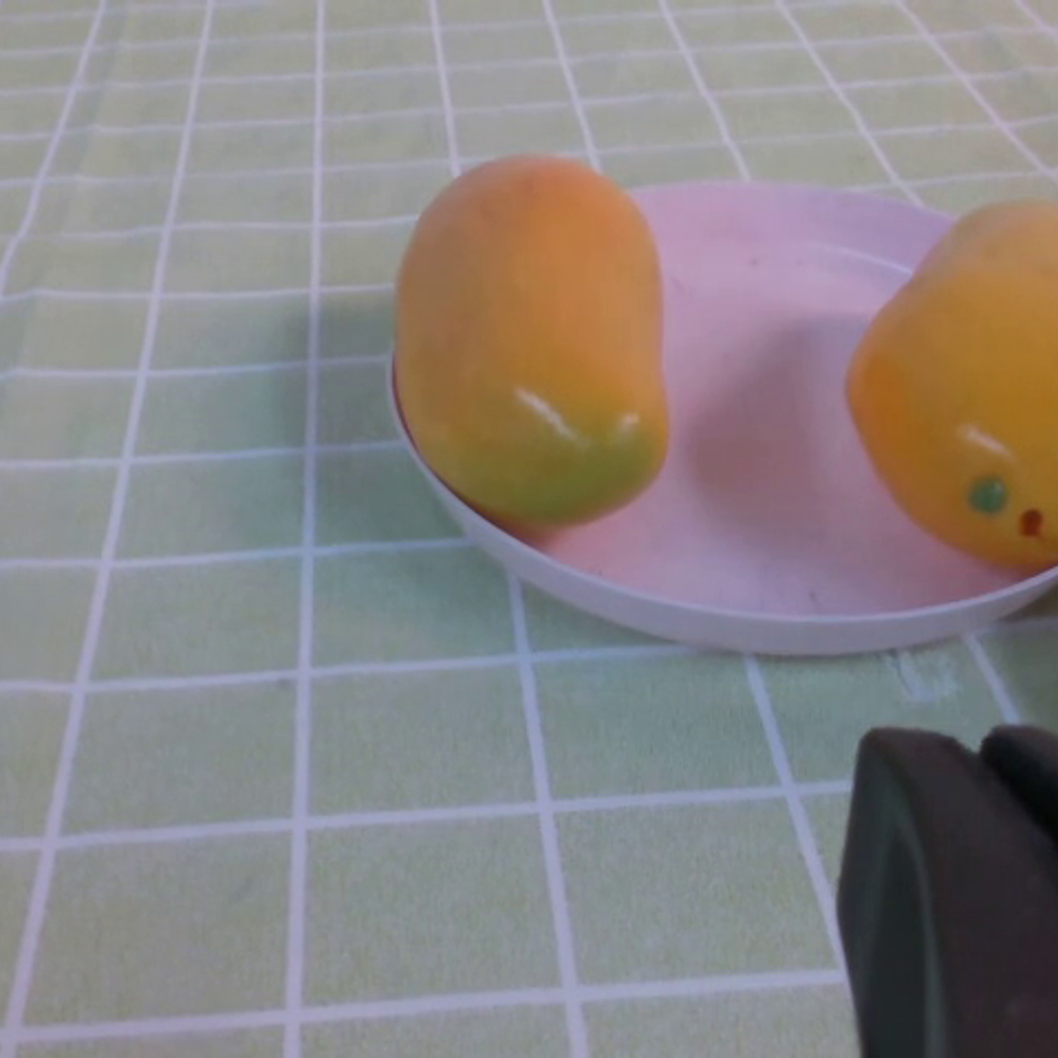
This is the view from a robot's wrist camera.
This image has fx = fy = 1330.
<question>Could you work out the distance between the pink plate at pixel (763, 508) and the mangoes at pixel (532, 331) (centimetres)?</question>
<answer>8</answer>
